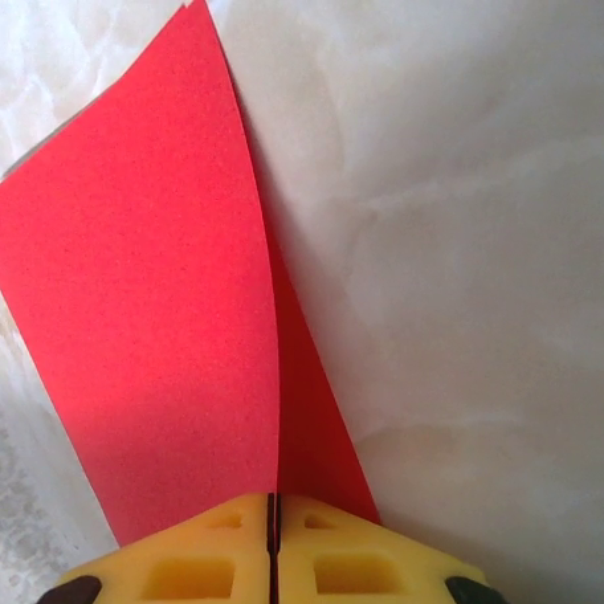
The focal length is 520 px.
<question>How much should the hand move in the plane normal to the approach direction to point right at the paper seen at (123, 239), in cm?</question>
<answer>left 3.0, up 4.2</answer>
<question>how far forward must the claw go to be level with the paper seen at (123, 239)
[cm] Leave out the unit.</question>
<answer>3.2</answer>
